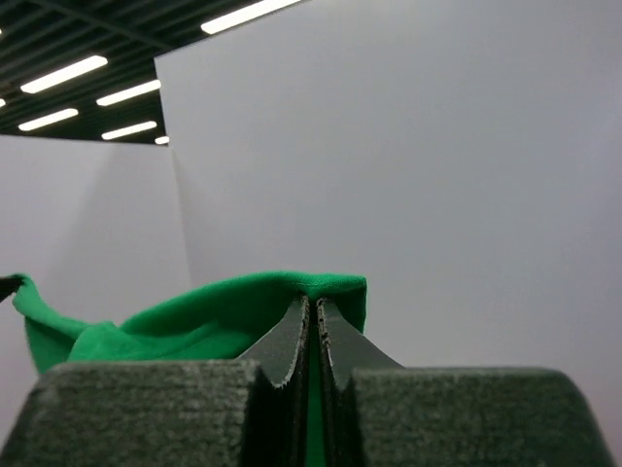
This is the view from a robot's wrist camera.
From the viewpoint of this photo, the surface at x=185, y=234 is 122.5 cm away.
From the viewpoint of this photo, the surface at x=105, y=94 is 294.4 cm away.
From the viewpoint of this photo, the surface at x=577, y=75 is 71.0 cm away.
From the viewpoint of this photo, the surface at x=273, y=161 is 103.2 cm away.
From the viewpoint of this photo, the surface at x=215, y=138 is 111.0 cm away.
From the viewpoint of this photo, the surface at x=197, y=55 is 109.4 cm away.
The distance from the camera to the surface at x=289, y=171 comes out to 101.5 cm.
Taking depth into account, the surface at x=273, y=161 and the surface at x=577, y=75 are 69.6 cm apart.
